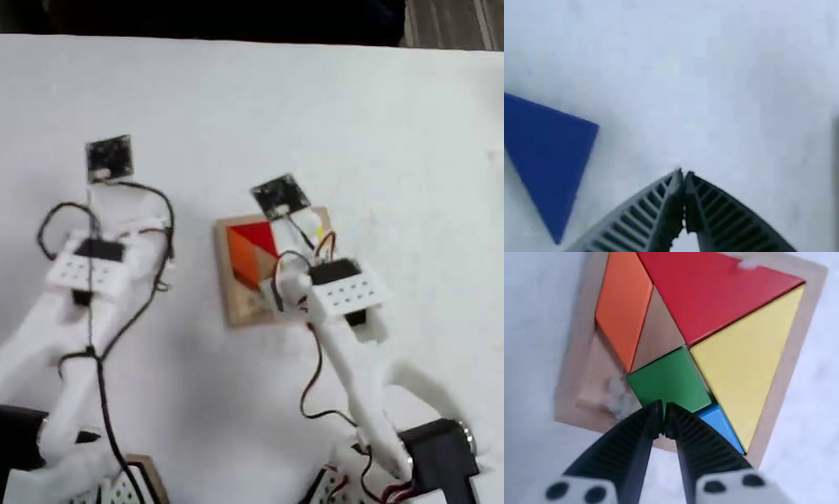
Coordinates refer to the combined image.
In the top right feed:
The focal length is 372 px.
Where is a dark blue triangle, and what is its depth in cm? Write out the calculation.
Location: (538, 146)
Endpoints: (513, 165), (592, 123)
Apparent span = √((592 - 513)² + (165 - 123)²) = 89 px
Actual span ≈ 3.1 cm
Depth = focal length × actual span / apparent span = 372 × 3.1 / 89 = 13.0 cm
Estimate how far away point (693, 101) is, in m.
0.154
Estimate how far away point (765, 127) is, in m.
0.158
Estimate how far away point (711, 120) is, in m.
0.154
